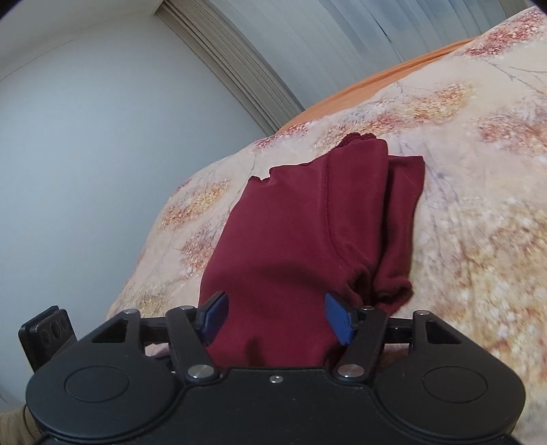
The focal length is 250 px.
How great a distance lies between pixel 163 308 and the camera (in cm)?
39.4

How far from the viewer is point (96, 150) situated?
139.9cm

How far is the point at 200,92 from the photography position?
2.186 meters

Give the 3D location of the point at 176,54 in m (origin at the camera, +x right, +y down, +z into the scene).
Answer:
(-1.062, -1.915, 2.024)

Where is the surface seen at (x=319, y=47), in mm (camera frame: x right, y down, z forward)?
(386, -1765, 1881)

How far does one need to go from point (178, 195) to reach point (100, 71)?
1.830 m

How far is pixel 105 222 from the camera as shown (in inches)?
55.09

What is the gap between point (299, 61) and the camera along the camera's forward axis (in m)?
2.064

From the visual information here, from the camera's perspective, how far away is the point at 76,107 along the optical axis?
1274 millimetres

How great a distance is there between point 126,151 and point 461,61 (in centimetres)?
196.1

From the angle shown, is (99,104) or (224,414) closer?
(224,414)

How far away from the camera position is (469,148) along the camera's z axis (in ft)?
0.605

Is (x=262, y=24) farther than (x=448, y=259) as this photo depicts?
Yes

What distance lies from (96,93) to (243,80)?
153.2 centimetres

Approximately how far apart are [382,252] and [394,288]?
0.030 metres

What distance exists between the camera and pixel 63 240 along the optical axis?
115.7 cm

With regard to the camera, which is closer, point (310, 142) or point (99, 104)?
point (310, 142)
